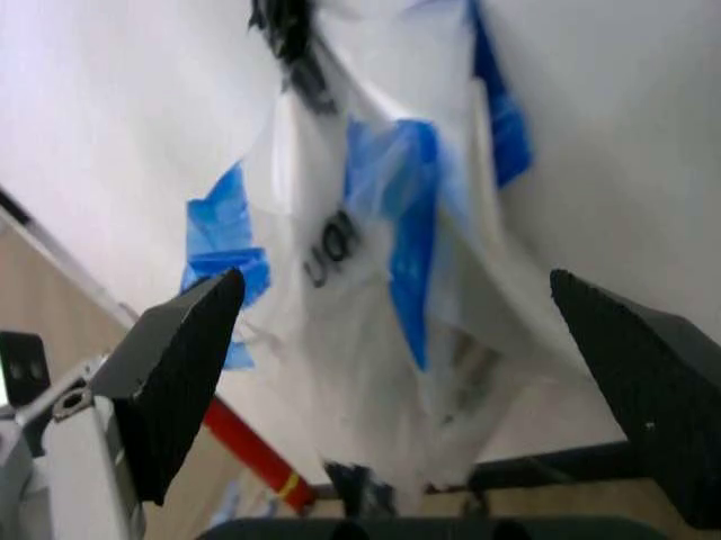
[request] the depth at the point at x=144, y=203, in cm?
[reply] 61.3 cm
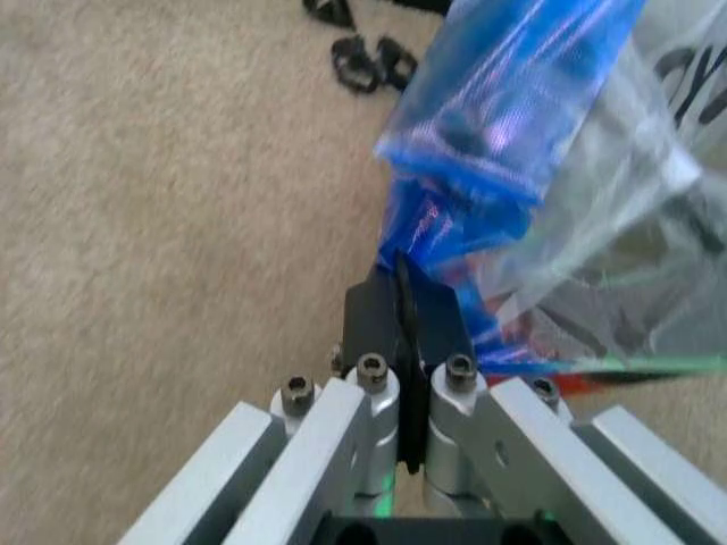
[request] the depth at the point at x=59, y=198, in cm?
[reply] 31.5 cm
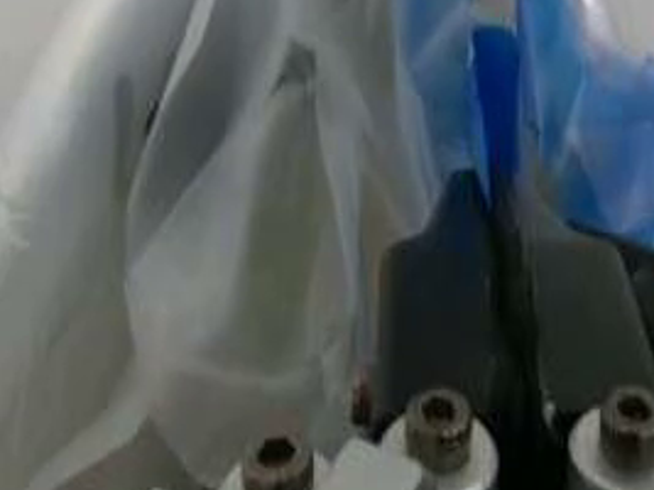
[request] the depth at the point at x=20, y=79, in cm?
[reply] 19.8 cm
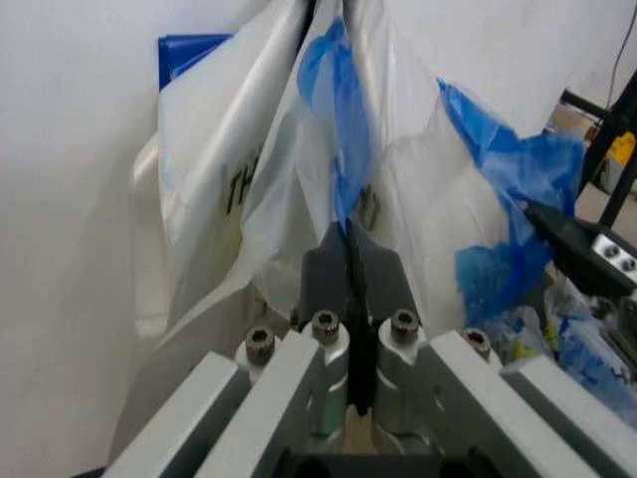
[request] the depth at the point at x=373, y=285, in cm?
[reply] 10.0 cm
